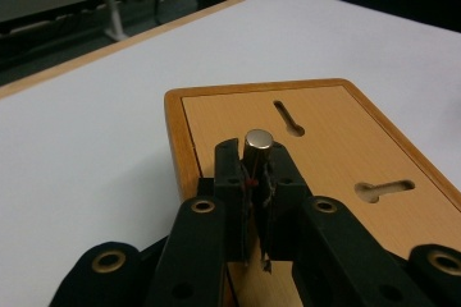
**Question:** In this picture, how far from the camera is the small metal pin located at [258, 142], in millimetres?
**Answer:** The depth is 90 mm.

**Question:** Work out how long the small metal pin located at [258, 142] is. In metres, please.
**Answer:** Looks like 0.016 m.

